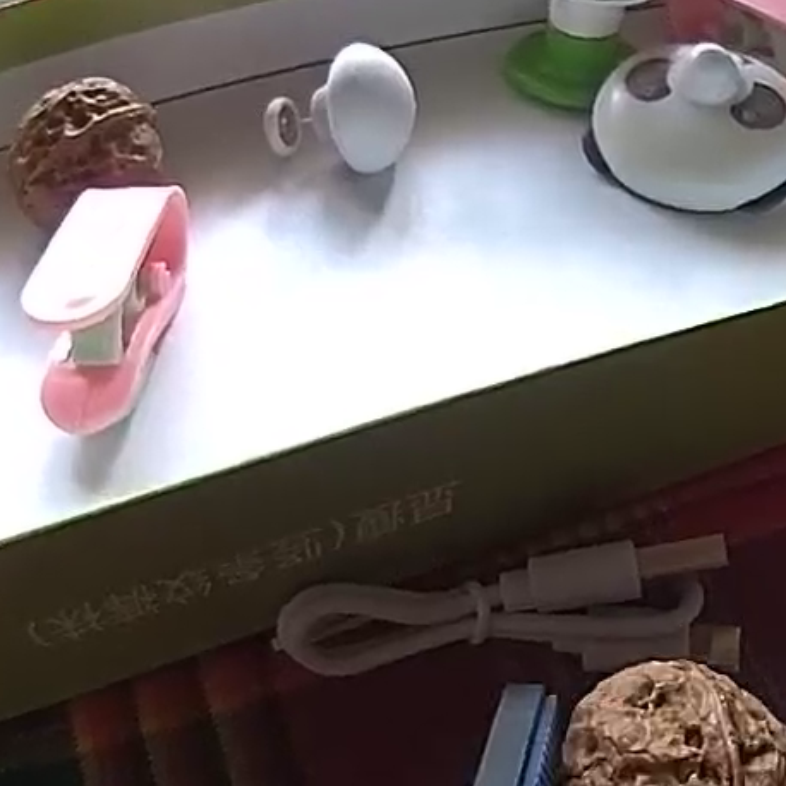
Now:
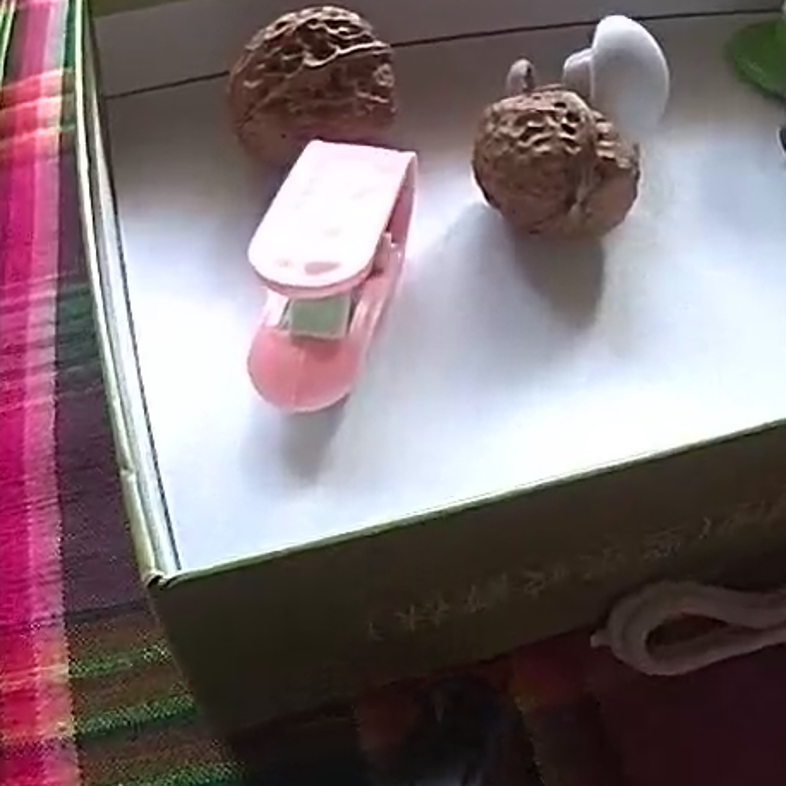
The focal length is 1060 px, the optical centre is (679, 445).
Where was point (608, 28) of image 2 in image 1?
[346, 56]
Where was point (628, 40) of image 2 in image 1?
[364, 66]
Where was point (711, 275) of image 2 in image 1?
[450, 278]
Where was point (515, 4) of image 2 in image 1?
[289, 43]
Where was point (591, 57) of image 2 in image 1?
[329, 87]
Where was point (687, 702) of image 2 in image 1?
[369, 702]
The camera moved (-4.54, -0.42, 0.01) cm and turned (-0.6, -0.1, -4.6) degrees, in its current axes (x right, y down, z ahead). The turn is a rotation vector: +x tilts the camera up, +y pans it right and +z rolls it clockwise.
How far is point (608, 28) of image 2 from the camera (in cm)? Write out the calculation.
Match in image 1: (346, 56)
Lens distortion: too large to triangulate
Estimated depth ≈ 18.9 cm
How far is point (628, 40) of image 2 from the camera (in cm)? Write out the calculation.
Match in image 1: (364, 66)
Lens distortion: too large to triangulate
Estimated depth ≈ 18.9 cm
